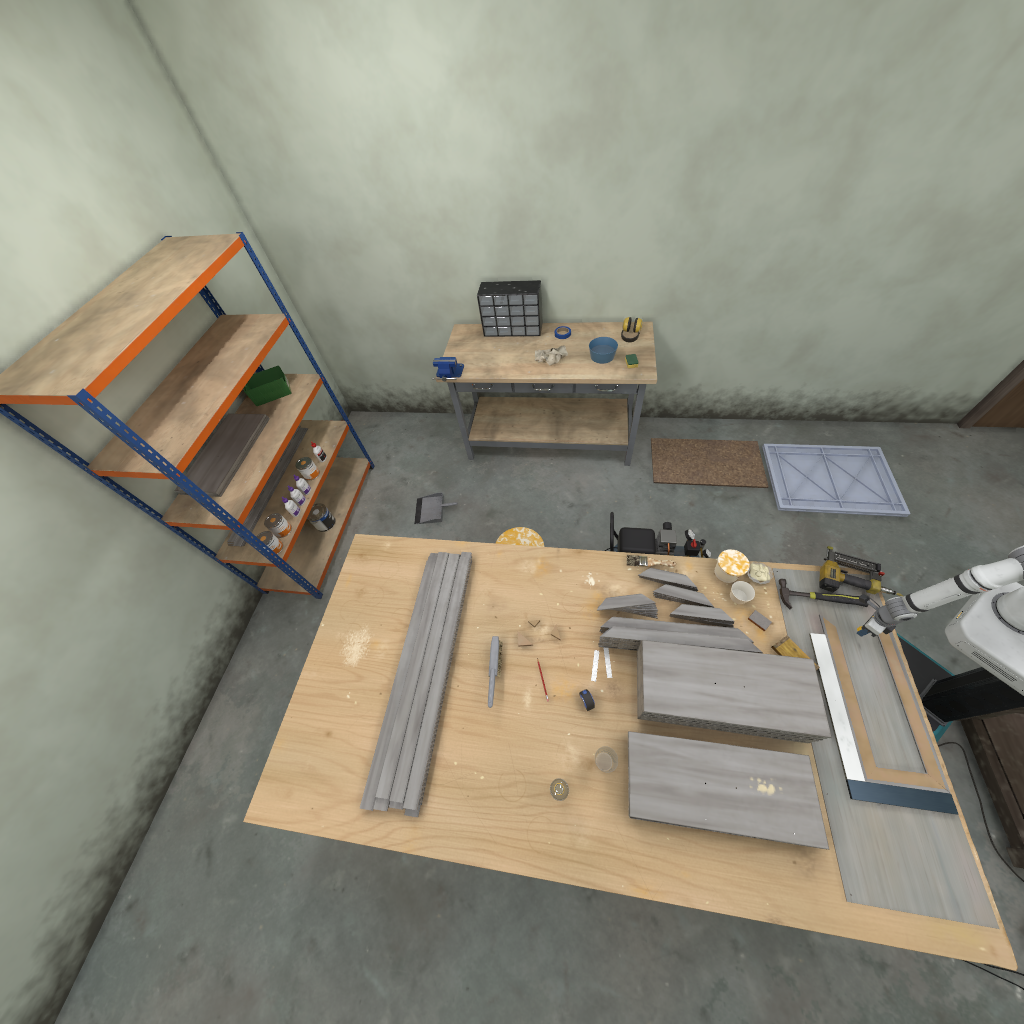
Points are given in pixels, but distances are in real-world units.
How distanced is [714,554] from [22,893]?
3772mm

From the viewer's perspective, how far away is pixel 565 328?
2.91 meters

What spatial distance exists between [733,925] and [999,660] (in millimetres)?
1528

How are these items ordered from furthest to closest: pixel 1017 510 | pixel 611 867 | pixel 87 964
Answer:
pixel 1017 510 → pixel 87 964 → pixel 611 867

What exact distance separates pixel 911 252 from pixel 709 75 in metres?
1.50

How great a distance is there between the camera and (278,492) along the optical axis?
283.2 cm

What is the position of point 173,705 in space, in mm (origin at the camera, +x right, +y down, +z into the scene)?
(-1895, 1083, 2379)

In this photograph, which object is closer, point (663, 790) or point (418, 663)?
point (663, 790)

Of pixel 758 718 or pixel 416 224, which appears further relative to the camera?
pixel 416 224

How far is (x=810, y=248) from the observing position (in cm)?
241.0

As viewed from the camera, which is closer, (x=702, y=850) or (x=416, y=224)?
(x=702, y=850)

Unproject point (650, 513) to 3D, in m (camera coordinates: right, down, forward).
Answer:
(0.999, 0.011, 3.066)

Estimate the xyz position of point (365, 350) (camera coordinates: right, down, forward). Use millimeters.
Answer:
(-1177, -1297, 3413)

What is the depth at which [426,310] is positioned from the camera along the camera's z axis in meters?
3.05

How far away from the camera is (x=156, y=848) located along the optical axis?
2224 millimetres

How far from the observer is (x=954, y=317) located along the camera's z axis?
2613 millimetres

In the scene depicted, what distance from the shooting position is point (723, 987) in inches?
69.18

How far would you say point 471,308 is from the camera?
299.0 cm

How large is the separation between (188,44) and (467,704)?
3.35 metres

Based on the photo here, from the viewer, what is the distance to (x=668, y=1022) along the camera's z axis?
1719 mm

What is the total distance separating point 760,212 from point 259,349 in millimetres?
2804

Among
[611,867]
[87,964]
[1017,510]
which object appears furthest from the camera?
[1017,510]

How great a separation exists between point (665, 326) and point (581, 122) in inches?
49.61
